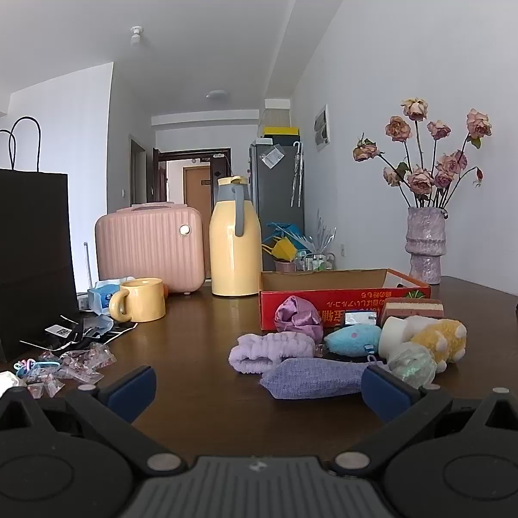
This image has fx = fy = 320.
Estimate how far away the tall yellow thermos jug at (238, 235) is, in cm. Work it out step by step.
True size ~ 13.3 cm
Endpoints: (209, 237), (260, 235)
Size in pixels = sqrt((260 - 209)**2 + (237 - 235)**2) = 51 px
Distance from the camera = focal length * true size / size in pixels = 320 * 13.3 / 51 = 83.5 cm
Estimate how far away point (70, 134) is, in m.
2.543
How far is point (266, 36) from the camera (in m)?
2.316
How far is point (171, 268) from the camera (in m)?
0.844
